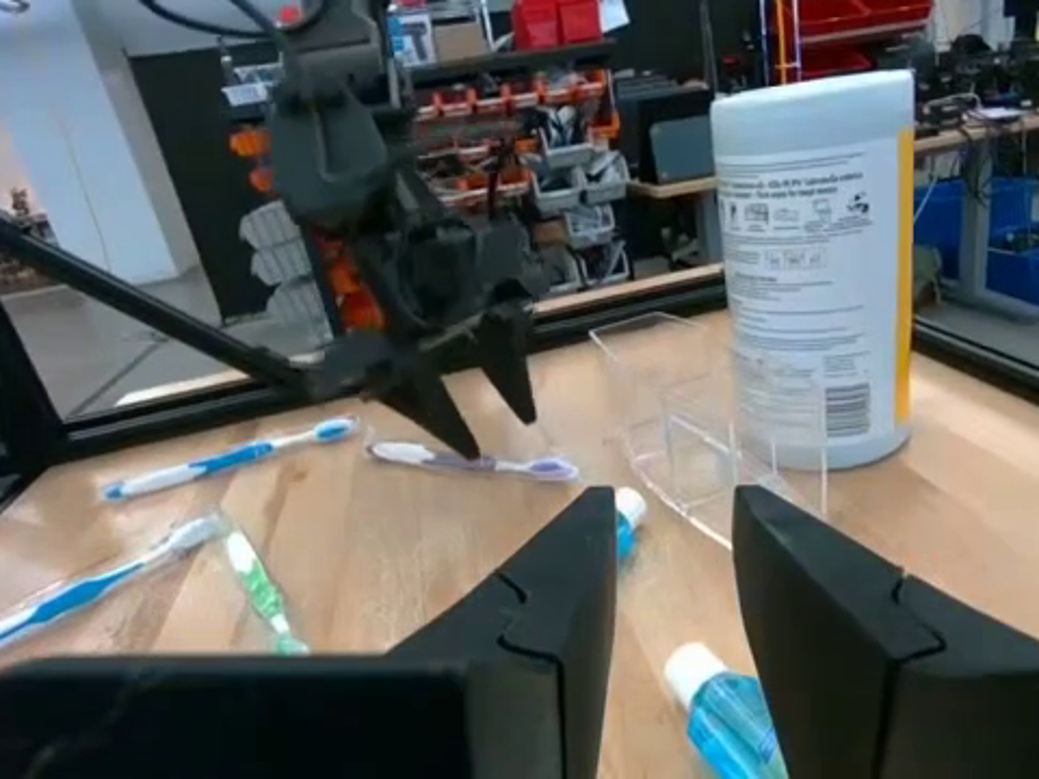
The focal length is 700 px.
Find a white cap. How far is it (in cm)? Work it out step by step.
Position in the image: (691, 667)
Opposite edges: (672, 690), (709, 651)
Apparent span = sqrt((709 - 672)^2 + (690 - 651)^2) = 54 px
Actual span ≈ 2.1 cm
Depth = focal length * actual span / apparent span = 700 * 2.1 / 54 = 27.2 cm
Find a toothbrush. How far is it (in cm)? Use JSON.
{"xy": [85, 591], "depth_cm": 40.7}
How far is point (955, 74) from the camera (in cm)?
295.7
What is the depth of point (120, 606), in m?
0.399
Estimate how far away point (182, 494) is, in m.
0.521
